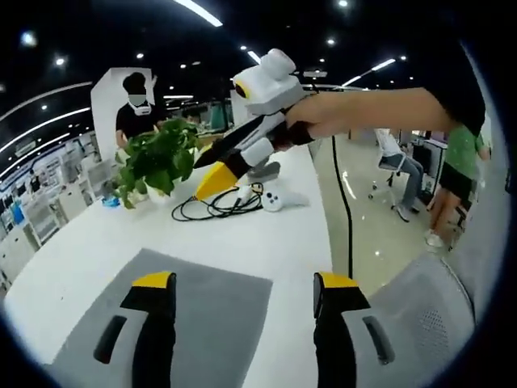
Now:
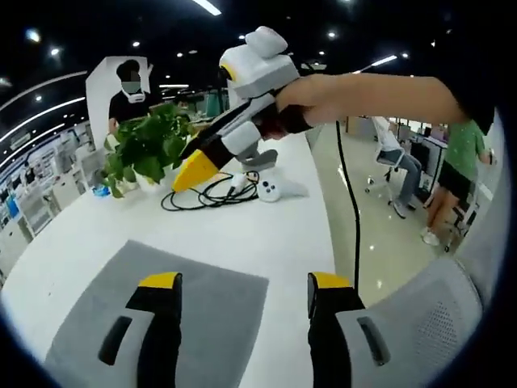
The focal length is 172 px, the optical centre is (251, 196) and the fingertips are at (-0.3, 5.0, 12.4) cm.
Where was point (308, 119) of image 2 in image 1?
[312, 133]
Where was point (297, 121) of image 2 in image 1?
[302, 135]
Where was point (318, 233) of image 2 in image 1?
[317, 239]
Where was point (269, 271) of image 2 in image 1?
[273, 274]
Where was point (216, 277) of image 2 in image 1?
[222, 280]
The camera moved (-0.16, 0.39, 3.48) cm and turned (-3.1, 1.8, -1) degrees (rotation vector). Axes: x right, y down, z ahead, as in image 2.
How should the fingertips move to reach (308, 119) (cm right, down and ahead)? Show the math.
Match in image 1: (312, 133)
Lens distortion: too large to triangulate
Depth by eye ≈ 17.6 cm
Right of the camera ≈ 6.6 cm
Down from the camera ≈ -8.9 cm
From the fingertips = (right, down, depth) - fingertips = (6.6, -8.9, 17.6) - (-0.3, 5.0, 12.4) = (6.9, -13.9, 5.2) cm
Is that point where the fingertips would close? no
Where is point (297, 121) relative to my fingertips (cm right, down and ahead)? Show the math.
Match in image 1: (302, 135)
Lens distortion: too large to triangulate
Depth by eye ≈ 18.6 cm
Right of the camera ≈ 5.5 cm
Down from the camera ≈ -8.9 cm
From the fingertips = (right, down, depth) - fingertips = (5.5, -8.9, 18.6) - (-0.3, 5.0, 12.4) = (5.8, -13.9, 6.2) cm
Is that point where the fingertips would close? no
